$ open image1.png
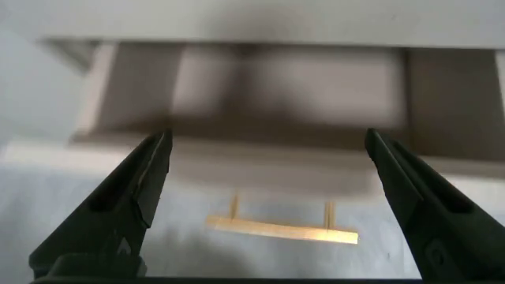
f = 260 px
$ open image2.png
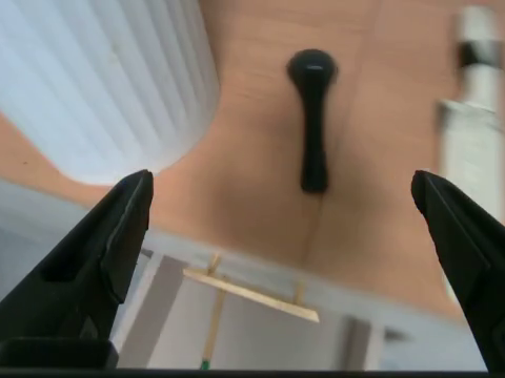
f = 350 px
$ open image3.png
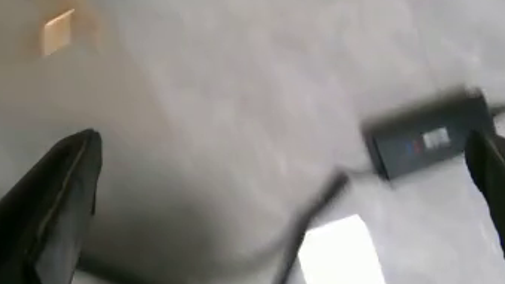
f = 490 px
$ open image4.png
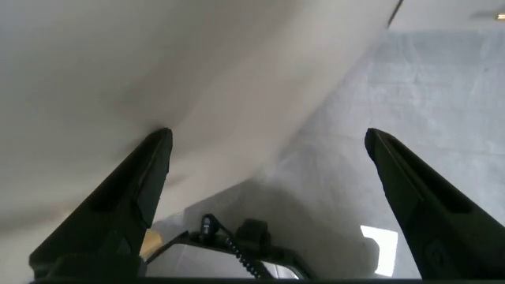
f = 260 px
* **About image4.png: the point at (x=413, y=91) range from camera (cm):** 60
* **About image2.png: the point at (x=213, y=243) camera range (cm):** 25
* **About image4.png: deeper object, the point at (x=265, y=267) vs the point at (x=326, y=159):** point at (x=326, y=159)
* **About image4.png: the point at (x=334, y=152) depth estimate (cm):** 64
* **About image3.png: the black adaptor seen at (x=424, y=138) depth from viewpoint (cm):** 80
